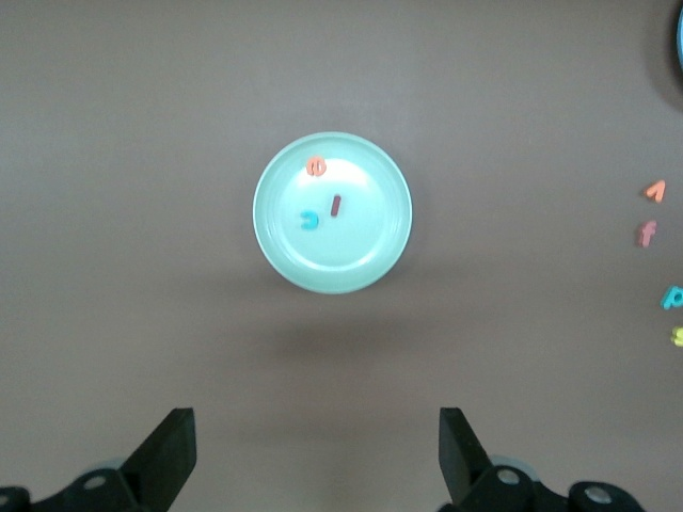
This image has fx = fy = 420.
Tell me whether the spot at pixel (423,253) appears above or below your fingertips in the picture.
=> above
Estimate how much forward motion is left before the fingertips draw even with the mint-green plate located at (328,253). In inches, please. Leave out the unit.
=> 15.0
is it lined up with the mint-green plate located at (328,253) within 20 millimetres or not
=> nope
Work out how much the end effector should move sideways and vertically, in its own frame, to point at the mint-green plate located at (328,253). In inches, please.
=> 0.5 left / 1.5 up
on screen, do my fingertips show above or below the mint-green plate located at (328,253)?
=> below
